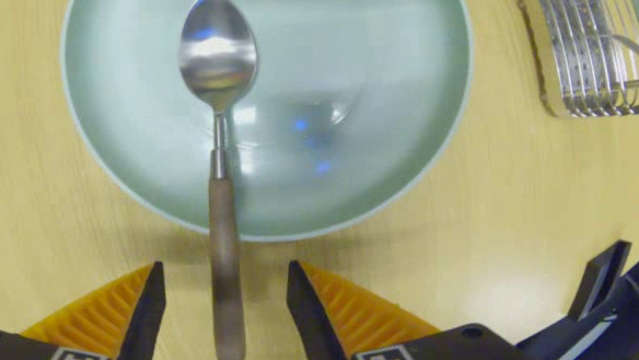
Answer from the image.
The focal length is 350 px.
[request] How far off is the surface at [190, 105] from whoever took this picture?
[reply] roughly 15.9 cm
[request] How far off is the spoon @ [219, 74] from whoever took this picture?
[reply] roughly 15.4 cm
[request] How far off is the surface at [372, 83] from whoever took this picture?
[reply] roughly 16.9 cm
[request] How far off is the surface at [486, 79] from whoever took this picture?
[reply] roughly 18.3 cm
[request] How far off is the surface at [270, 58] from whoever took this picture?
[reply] roughly 16.3 cm
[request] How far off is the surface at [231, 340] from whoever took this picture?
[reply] roughly 13.6 cm
